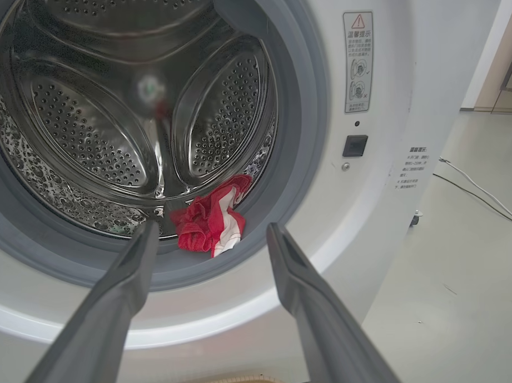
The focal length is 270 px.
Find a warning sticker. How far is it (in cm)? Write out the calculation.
Location: (356, 19)
Endpoints: (358, 12), (358, 111)
Apparent size = 111 - 12 = 99 px
Physical size ≈ 7.5 cm
Distance = focal length × physical size / apparent size = 270 × 7.5 / 99 = 20.5 cm
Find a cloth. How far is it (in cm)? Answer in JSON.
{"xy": [208, 223], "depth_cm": 27.6}
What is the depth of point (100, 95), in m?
0.518
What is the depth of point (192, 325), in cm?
33.4
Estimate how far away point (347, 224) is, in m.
0.292
